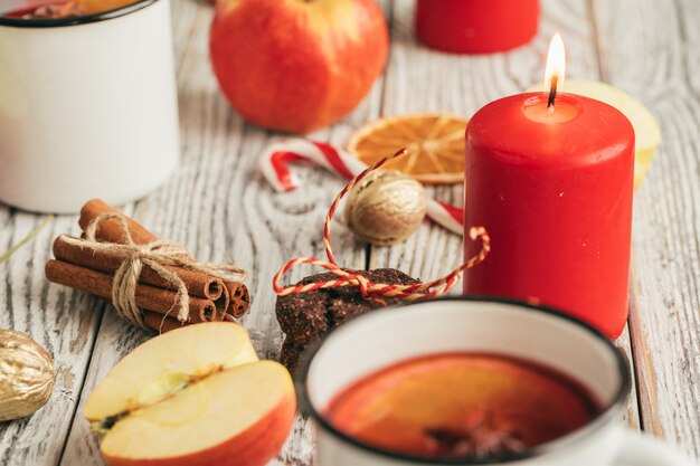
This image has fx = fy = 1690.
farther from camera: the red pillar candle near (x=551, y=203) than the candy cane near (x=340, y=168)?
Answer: No
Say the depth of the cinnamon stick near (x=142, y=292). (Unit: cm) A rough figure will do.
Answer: Somewhere near 61 centimetres.
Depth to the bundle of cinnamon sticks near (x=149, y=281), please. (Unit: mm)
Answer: Around 618 millimetres.
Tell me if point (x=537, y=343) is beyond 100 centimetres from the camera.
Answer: No
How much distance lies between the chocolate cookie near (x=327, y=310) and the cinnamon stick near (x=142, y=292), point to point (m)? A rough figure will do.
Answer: Around 0.08 metres, point to point.
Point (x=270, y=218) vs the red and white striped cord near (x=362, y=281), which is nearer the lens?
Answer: The red and white striped cord near (x=362, y=281), by the look of it.
